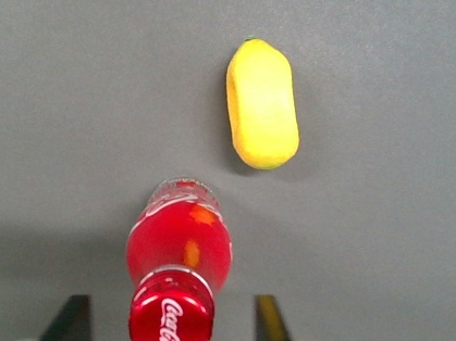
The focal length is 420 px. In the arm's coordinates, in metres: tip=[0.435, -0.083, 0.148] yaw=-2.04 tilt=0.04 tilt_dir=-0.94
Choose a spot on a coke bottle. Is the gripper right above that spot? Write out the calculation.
Coke bottle: at (175, 267)
Going straight down, the gripper lands at: (167, 313)
Gap right in the picture ≈ 0.004 m
Gap up in the picture ≈ 0.021 m
Picture right, in the arm's axes = (cos(yaw), sin(yaw)) = (cos(-2.04), sin(-2.04)) = (-0.452, -0.892)
Picture up, in the arm's axes = (-sin(yaw), cos(yaw)) = (0.892, -0.452)
Move = gap right × picture right + gap up × picture up = 0.004 × (-0.452, -0.892) + 0.021 × (0.892, -0.452) = (0.017, -0.013) m
Goal = tip + move = (0.435, -0.083) + (0.017, -0.013) = (0.452, -0.096) m
Length of the move = √(0.017² + (-0.013)²) = 0.021 m
Lined up (within 0.02 m)? 0.021 ≥ 0.02, so no
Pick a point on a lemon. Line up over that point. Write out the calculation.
Lemon: at (262, 104)
Going straight down, the gripper lands at: (167, 313)
Gap right in the picture ≈ 0.055 m
Gap up in the picture ≈ 0.083 m
Picture right, in the arm's axes = (cos(yaw), sin(yaw)) = (cos(-2.04), sin(-2.04)) = (-0.452, -0.892)
Picture up, in the arm's axes = (-sin(yaw), cos(yaw)) = (0.892, -0.452)
Move = gap right × picture right + gap up × picture up = 0.055 × (-0.452, -0.892) + 0.083 × (0.892, -0.452) = (0.049, -0.087) m
Goal = tip + move = (0.435, -0.083) + (0.049, -0.087) = (0.484, -0.170) m
Length of the move = √(0.049² + (-0.087)²) = 0.100 m
Already lined up (within 0.02 m)? 0.100 ≥ 0.02, so no
